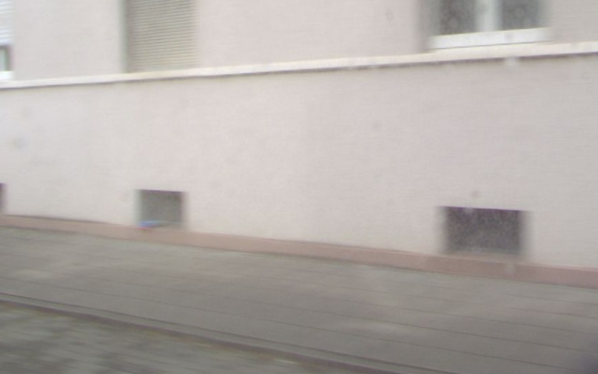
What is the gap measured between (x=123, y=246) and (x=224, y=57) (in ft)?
7.57

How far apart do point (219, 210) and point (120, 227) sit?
62.1 inches

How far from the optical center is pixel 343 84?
6.81 metres

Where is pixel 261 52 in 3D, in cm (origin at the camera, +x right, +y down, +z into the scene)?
(-36, -131, 748)

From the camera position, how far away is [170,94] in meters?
8.37

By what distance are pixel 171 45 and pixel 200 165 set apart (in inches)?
55.6

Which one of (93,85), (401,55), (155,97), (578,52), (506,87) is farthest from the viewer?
(93,85)

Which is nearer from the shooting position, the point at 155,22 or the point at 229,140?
the point at 229,140

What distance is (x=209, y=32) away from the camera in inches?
312

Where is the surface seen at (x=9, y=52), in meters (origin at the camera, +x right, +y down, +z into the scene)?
(-3.86, -1.80, 10.89)

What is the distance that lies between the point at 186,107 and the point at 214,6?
1.11 meters

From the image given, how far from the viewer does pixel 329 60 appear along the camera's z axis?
22.6 ft

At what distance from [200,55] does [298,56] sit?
1.35m

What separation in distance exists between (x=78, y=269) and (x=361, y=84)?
3182 millimetres

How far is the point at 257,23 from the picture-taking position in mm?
7486

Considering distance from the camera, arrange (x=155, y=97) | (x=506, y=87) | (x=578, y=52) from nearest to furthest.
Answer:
1. (x=578, y=52)
2. (x=506, y=87)
3. (x=155, y=97)

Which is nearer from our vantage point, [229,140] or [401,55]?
[401,55]

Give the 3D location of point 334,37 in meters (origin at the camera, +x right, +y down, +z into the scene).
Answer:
(0.33, -1.35, 6.83)

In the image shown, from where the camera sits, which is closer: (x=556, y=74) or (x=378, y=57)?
(x=556, y=74)

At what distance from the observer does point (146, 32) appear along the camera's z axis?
879 centimetres

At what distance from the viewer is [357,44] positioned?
6669 millimetres

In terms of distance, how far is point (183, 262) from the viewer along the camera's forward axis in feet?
24.7

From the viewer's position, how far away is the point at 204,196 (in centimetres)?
812
